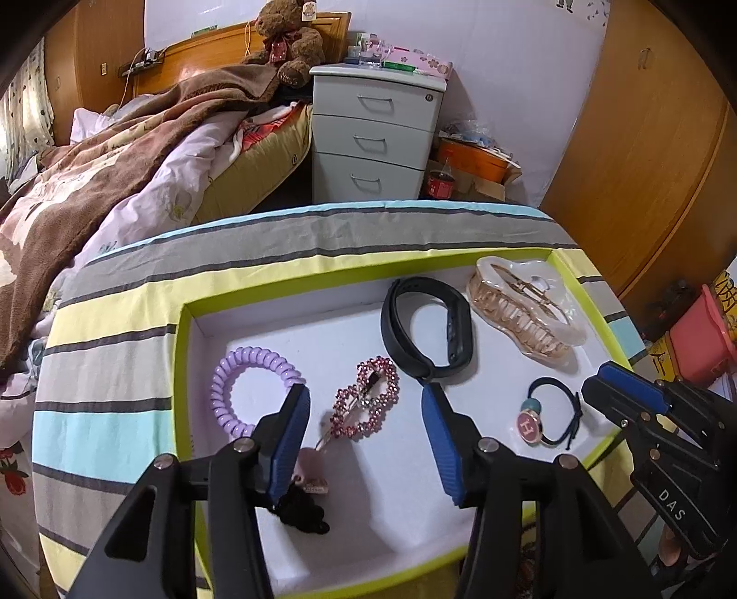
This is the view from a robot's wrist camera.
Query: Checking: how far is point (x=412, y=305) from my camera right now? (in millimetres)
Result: Approx. 184mm.
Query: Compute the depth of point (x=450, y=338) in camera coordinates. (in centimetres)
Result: Approx. 15.9cm.
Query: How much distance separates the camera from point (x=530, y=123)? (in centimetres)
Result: Approx. 86.6cm.
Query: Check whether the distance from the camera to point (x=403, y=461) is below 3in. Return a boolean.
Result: False
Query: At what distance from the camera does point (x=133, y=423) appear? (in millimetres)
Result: Approx. 116mm.
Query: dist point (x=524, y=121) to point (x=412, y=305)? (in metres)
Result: Approx. 1.284m.
